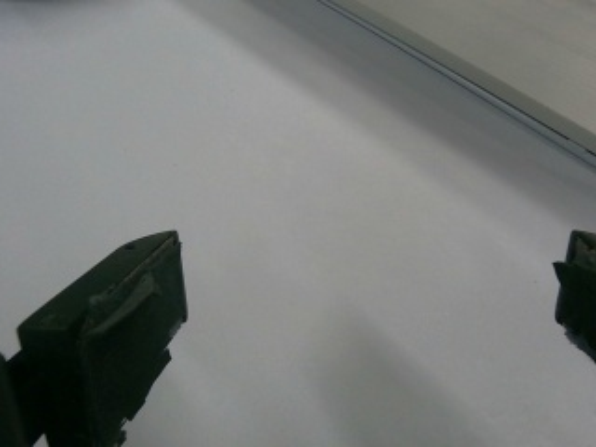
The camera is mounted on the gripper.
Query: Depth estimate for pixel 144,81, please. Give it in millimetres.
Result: Approximately 237 mm.
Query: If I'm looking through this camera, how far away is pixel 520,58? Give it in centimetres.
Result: 22.2 cm or so.
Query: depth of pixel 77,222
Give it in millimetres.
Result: It's roughly 182 mm from the lens.
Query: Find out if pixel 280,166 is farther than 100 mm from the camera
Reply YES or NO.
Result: YES
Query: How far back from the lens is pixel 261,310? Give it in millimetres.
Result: Around 157 mm.
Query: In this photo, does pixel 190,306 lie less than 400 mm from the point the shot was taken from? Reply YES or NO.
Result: YES
